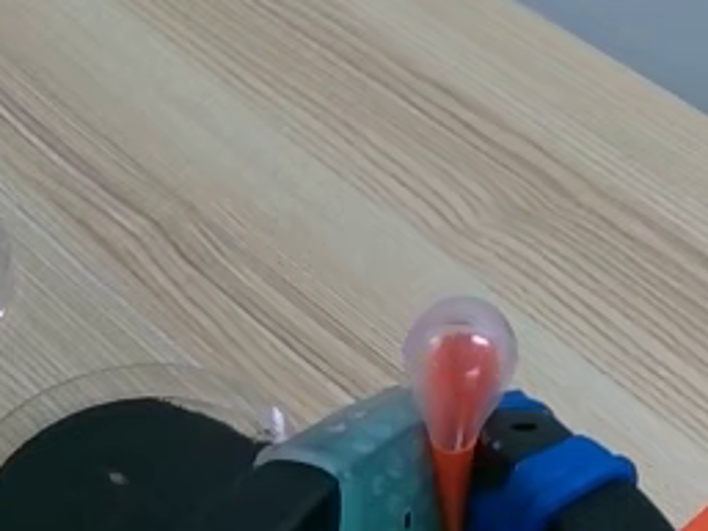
**Kindly provide the distance between the point at (119, 240) and the point at (263, 229).
A. 46 mm B. 22 mm**
A

**What distance is the point at (61, 460) from the camera at?
A. 219 mm B. 156 mm C. 308 mm D. 111 mm**
C

**Work out whether the point at (119, 240) or the point at (268, 529) is the more distant one.
A. the point at (268, 529) B. the point at (119, 240)**
B

**how far away is the point at (599, 276) from the camera in this shot
A. 168 mm B. 369 mm C. 35 mm D. 77 mm**
B

**Need depth of the point at (577, 375) from the camera.
A. 635 mm B. 335 mm C. 1206 mm**
B

**From the camera's point of view, which is nearer: the point at (263, 229) or the point at (679, 416)?
A. the point at (263, 229) B. the point at (679, 416)**
B

**Length of the straight line joining the point at (61, 460) and the point at (679, 416)?
A. 822 mm B. 384 mm C. 83 mm D. 179 mm**
D

